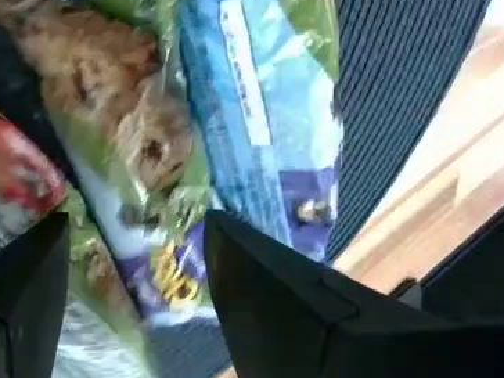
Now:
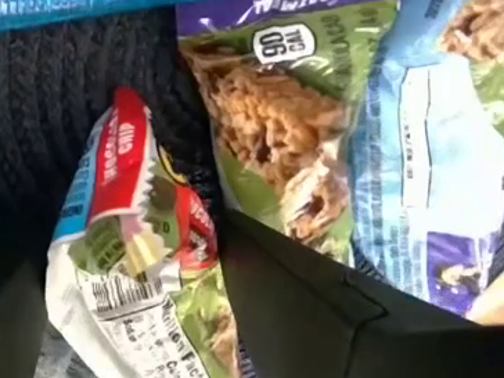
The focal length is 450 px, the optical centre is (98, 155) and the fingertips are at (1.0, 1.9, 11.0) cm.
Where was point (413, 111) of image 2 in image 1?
[238, 47]
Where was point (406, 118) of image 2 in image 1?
[233, 55]
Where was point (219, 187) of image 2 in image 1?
[56, 139]
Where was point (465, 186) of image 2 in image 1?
[301, 118]
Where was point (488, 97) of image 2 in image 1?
[301, 26]
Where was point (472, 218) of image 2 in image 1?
[313, 151]
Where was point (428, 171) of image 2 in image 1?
[263, 107]
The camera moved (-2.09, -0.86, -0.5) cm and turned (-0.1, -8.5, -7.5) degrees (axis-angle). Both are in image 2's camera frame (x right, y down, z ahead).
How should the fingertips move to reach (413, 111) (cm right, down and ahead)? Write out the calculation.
Same point in image 1: (238, 47)
Lens distortion: small
With the camera's turn undone = (238, 47) rotated by (0.1, 8.5, 7.5) degrees = (329, 64)
Disparity in x = 329 - 413 = -84 px
Pixels from centre = 329 - 98 = 231 px
Depth = (focal length · move right - pixels from centre · move ahead) / disparity = (450 · (-2.09) - 231 · (-0.5)) / (-84) = (-940.5 - (-115.5)) / (-84) = -825 / (-84) = 9.8 cm
Right of the camera = (x - centre x) · depth / focal length = (413 - 98) · 9.8 / 450 = 6.9 cm
Down from the camera = (y - centre y) · depth / focal length = (111 - 155) · 9.8 / 450 = -1.0 cm
Offset = (right, down, depth) - fingertips = (6.9, -1.0, 9.8) - (1.0, 1.9, 11.0) = (5.9, -2.9, -1.2) cm
Would closing now pinch that exact spot? no
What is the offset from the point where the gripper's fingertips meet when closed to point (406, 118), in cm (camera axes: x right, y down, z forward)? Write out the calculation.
Same point in image 1: (233, 55)
Lens distortion: small
With the camera's turn undone = (233, 55) rotated by (0.1, 8.5, 7.5) degrees = (323, 72)
Disparity in x = 323 - 406 = -83 px
Pixels from centre = 323 - 98 = 225 px
Depth = (focal length · move right - pixels from centre · move ahead) / disparity = (450 · (-2.09) - 225 · (-0.5)) / (-83) = (-940.5 - (-112.5)) / (-83) = -828 / (-83) = 10.0 cm
Right of the camera = (x - centre x) · depth / focal length = (406 - 98) · 10.0 / 450 = 6.8 cm
Down from the camera = (y - centre y) · depth / focal length = (118 - 155) · 10.0 / 450 = -0.8 cm
Offset = (right, down, depth) - fingertips = (6.8, -0.8, 10.0) - (1.0, 1.9, 11.0) = (5.8, -2.7, -1.0) cm
Would closing now pinch that exact spot? no
